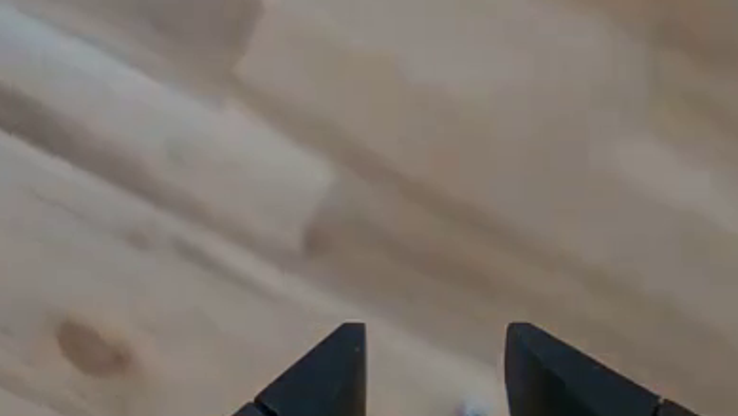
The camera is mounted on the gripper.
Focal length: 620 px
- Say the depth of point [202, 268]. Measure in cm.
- Roughly 23.9 centimetres.
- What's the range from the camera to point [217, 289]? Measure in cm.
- Roughly 23.9 centimetres.
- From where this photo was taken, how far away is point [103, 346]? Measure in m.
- Roughly 0.245 metres.
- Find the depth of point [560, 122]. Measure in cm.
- Roughly 22.3 centimetres.
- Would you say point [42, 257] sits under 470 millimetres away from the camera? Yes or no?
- Yes.
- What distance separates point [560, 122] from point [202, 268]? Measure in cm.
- Roughly 14.6 centimetres.
